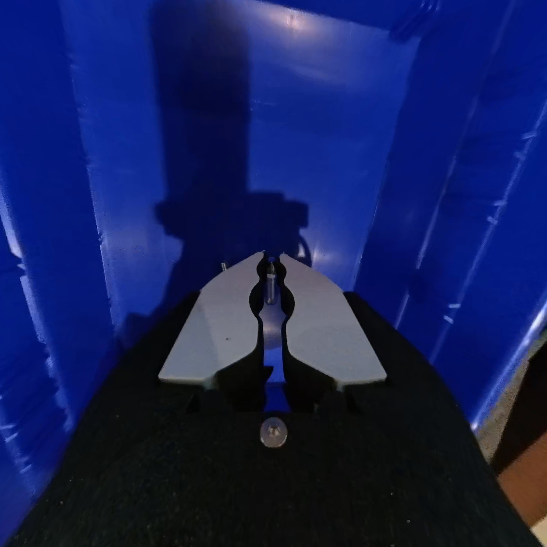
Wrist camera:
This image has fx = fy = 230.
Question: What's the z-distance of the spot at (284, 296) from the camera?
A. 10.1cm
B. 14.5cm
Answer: A.

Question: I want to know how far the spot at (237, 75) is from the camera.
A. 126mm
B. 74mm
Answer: A.

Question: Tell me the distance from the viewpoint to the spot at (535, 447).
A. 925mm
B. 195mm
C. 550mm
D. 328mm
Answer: B.

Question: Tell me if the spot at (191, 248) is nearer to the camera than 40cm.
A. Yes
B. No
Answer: A.

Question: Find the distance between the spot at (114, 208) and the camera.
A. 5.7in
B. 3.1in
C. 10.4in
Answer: A.

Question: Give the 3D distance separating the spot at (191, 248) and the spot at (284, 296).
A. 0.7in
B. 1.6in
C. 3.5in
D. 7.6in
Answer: C.

